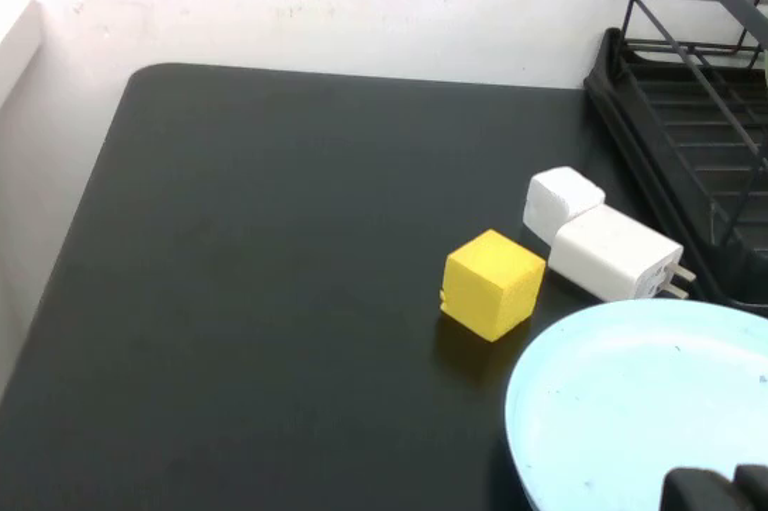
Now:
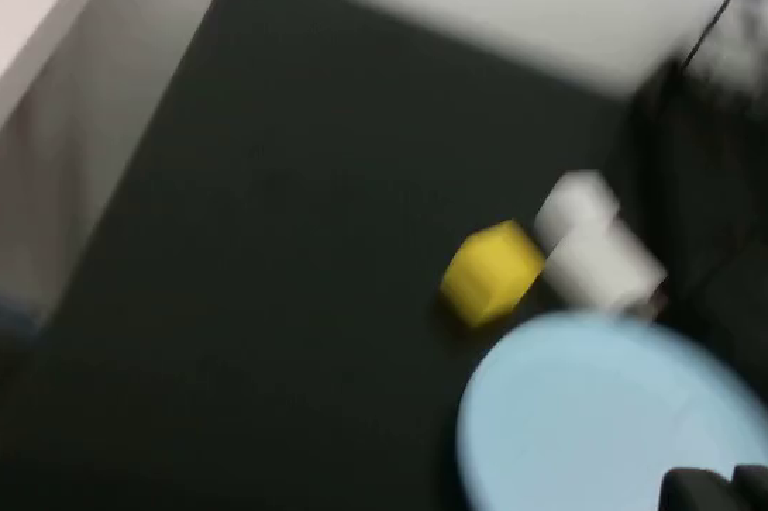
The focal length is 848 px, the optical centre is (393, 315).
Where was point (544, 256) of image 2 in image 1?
[544, 253]
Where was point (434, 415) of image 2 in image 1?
[475, 443]
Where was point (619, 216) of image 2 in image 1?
[607, 203]
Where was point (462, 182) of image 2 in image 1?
[430, 205]
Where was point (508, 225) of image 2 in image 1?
[491, 235]
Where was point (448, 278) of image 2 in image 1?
[446, 296]
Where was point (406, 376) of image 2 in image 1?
[428, 409]
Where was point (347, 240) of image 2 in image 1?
[318, 285]
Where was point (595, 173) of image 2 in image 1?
[569, 169]
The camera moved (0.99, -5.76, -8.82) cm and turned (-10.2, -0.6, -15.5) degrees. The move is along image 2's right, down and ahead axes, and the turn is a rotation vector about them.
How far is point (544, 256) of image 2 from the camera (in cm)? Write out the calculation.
In image 1: (544, 253)
Lens distortion: small
Corrected for the turn = (544, 253) rotated by (10.2, 0.6, 15.5) degrees = (589, 145)
Disparity in y = 145 - 256 = -111 px
Pixels from centre = 145 - 315 = -170 px
Depth = (focal length * move down - pixels from centre * move ahead) / disparity = (848 * (-5.76) - (-170) * (-8.82)) / (-111) = (-4884.48 - 1499.4) / (-111) = -6383.88 / (-111) = 57.5 cm
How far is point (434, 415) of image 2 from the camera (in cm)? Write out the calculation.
In image 1: (475, 443)
Lens distortion: small
Corrected for the turn = (475, 443) rotated by (10.2, 0.6, 15.5) degrees = (466, 311)
Disparity in y = 311 - 415 = -104 px
Pixels from centre = 311 - 315 = -4 px
Depth = (focal length * move down - pixels from centre * move ahead) / disparity = (848 * (-5.76) - (-4) * (-8.82)) / (-104) = (-4884.48 - 35.28) / (-104) = -4919.76 / (-104) = 47.3 cm
